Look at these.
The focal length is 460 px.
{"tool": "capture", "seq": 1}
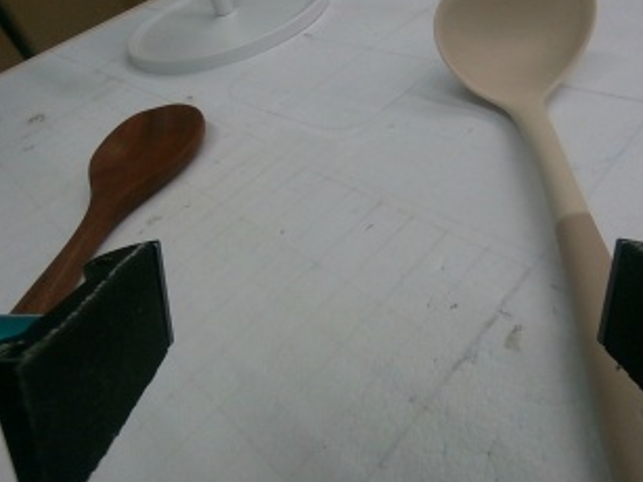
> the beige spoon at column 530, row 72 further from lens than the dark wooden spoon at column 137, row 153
no
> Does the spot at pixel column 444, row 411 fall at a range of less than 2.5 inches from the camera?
no
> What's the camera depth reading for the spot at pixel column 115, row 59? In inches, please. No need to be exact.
~19 inches
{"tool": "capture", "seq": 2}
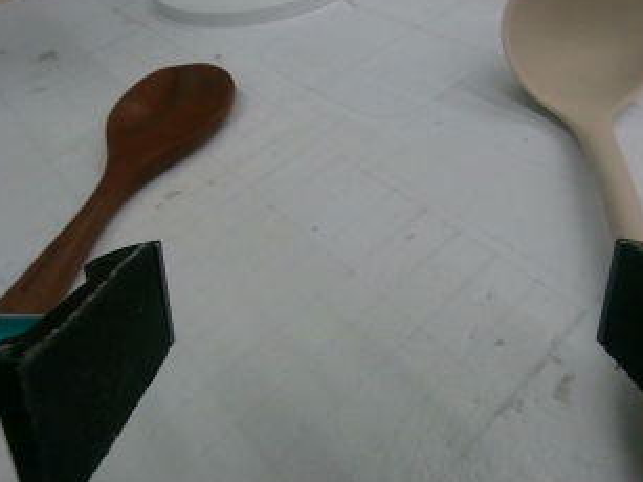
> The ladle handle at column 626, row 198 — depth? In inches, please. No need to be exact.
~7 inches
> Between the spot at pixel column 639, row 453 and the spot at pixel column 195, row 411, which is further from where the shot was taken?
the spot at pixel column 195, row 411
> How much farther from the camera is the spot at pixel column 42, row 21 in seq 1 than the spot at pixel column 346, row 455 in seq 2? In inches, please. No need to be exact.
58 inches
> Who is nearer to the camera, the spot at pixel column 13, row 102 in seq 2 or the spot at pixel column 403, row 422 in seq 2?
the spot at pixel column 403, row 422 in seq 2
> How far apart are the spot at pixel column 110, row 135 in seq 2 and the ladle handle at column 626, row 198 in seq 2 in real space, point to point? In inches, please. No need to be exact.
~10 inches
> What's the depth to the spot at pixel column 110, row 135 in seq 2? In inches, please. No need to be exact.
~10 inches
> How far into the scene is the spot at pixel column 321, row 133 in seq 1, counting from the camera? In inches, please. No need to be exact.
~11 inches
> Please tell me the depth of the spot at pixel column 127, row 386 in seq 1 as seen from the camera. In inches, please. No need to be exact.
~3 inches
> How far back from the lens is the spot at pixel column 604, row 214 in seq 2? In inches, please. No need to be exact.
~8 inches
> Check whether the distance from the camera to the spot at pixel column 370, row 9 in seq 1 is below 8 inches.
no
